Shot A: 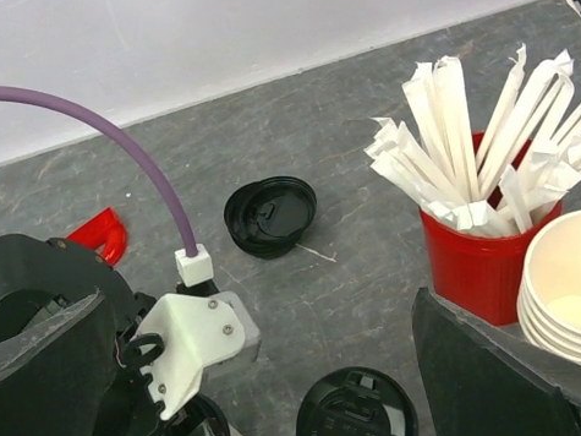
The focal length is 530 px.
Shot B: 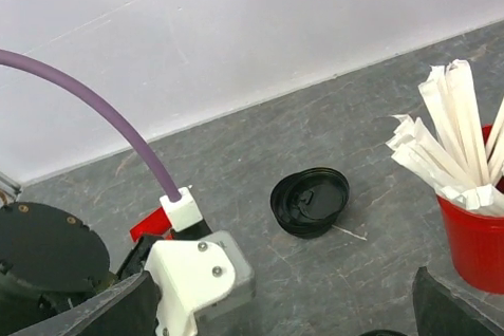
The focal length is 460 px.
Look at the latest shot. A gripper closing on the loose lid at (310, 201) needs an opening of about four inches.
